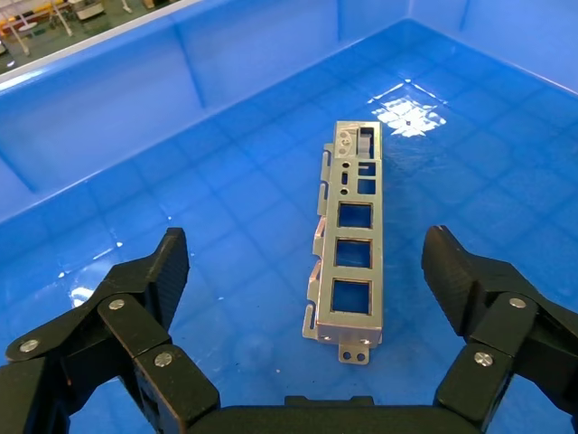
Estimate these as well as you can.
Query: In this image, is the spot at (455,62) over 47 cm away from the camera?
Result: No
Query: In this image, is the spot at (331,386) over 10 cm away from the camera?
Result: Yes
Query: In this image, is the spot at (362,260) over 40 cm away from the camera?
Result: No
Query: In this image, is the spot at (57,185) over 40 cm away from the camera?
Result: No
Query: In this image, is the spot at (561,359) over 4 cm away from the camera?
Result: Yes
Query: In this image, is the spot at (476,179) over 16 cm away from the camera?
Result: Yes
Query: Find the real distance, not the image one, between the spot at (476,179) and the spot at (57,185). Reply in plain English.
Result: Around 27.8 cm, point to point.
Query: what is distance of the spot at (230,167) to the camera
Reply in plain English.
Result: Approximately 27.4 cm.
